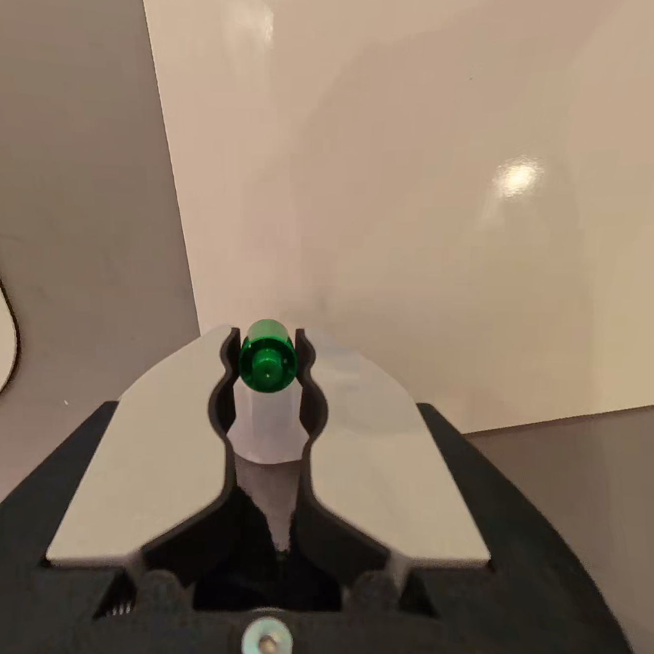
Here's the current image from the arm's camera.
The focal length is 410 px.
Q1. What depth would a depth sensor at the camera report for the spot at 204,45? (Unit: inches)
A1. 6.6 inches

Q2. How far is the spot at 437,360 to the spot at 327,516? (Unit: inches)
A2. 4.4 inches

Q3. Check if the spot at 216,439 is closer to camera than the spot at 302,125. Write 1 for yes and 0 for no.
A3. 1

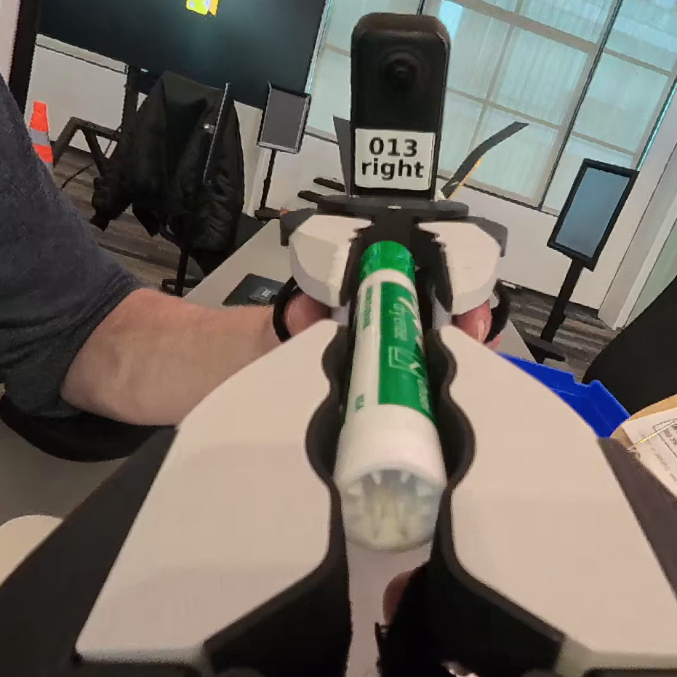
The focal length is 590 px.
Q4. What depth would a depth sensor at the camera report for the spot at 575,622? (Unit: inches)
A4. 2.5 inches

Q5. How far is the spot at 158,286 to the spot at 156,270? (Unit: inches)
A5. 8.8 inches

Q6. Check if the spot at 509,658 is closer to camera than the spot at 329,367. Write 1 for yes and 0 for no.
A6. 1

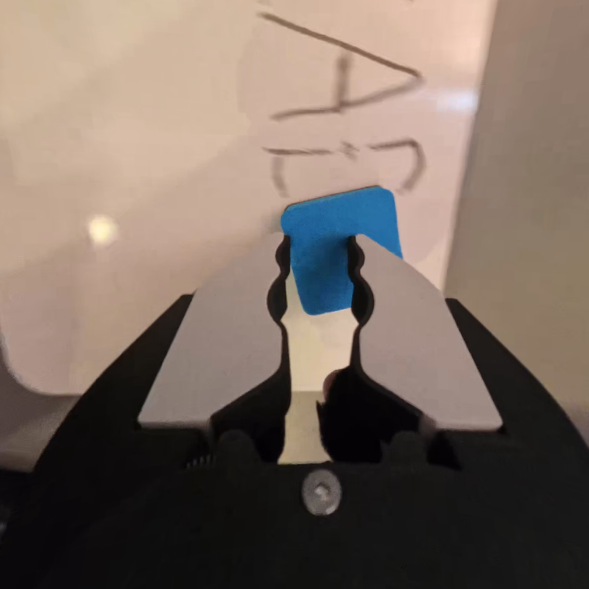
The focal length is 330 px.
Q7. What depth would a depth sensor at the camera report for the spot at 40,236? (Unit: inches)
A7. 6.6 inches

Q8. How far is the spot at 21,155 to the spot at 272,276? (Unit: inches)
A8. 5.3 inches

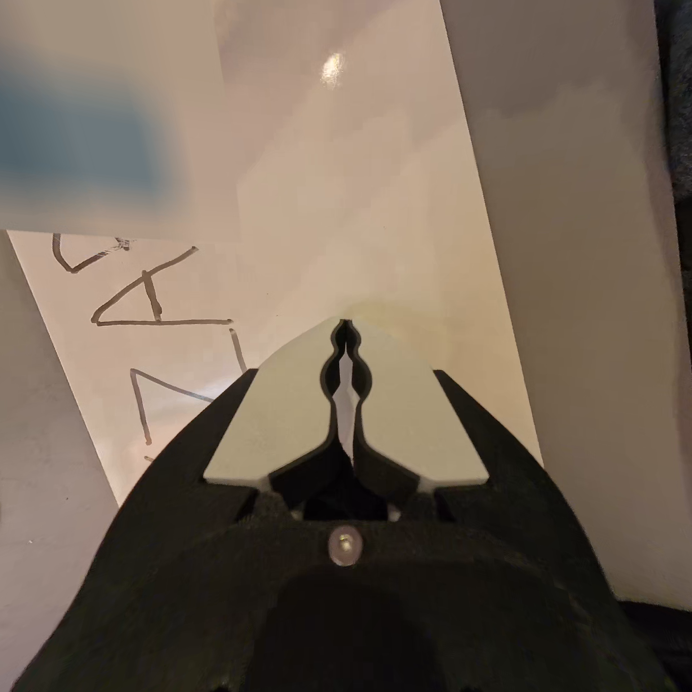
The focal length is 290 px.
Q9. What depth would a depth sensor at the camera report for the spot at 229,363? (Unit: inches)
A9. 6.0 inches

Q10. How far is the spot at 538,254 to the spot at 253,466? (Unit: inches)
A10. 6.0 inches

